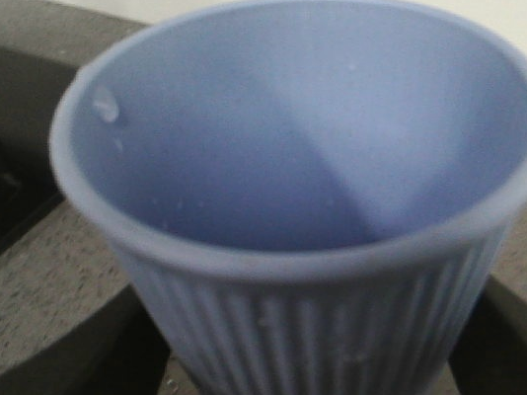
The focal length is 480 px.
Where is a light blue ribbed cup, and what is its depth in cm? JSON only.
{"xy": [304, 171], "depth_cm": 14.0}
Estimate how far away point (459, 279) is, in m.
0.067
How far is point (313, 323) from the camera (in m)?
0.063
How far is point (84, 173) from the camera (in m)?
0.071
